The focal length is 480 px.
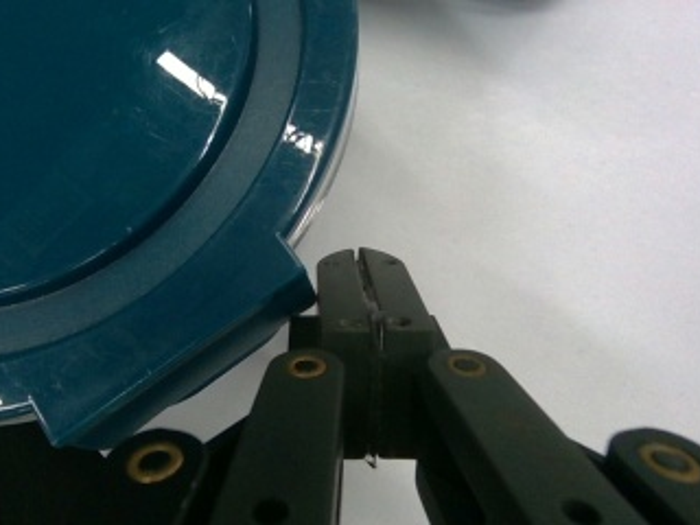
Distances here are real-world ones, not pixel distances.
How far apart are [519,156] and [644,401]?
8.3cm

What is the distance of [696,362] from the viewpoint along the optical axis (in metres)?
0.147

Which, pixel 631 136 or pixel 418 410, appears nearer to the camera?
pixel 418 410

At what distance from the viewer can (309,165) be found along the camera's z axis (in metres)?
0.089

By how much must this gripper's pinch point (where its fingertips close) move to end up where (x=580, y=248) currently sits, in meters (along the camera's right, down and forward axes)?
(0.071, -0.011, 0.041)

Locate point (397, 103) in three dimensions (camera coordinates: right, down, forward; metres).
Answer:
(0.016, -0.055, 0.165)

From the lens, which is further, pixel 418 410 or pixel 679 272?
pixel 679 272

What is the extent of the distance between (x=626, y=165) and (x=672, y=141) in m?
0.017

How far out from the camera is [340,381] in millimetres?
69

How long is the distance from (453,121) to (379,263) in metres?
0.075

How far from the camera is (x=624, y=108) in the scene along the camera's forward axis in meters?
0.163

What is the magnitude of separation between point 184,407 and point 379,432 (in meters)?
0.079

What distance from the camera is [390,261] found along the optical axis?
0.115 meters

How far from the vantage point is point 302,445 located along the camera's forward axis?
0.056 metres

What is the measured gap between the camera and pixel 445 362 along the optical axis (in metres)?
0.074

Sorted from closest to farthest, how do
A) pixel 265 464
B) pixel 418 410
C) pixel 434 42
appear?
pixel 265 464
pixel 418 410
pixel 434 42

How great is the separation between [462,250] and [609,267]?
1.76 inches

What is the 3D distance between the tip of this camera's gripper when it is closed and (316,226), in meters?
0.050

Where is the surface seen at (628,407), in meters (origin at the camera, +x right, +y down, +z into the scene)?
(0.081, 0.042, 0.144)

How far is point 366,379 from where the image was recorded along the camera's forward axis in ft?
0.260

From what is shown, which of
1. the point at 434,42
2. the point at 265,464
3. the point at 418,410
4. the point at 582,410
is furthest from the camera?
the point at 434,42

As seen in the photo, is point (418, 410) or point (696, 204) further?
point (696, 204)

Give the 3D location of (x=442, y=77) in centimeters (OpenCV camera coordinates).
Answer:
(3.2, -6.4, 16.7)

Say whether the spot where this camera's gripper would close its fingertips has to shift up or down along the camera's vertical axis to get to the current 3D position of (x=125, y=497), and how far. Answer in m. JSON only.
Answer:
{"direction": "down", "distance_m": 0.019}

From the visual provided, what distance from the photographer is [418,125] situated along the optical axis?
0.537ft

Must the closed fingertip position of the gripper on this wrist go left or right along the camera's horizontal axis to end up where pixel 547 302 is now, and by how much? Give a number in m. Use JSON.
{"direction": "right", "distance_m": 0.060}

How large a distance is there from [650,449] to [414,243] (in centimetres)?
10.2
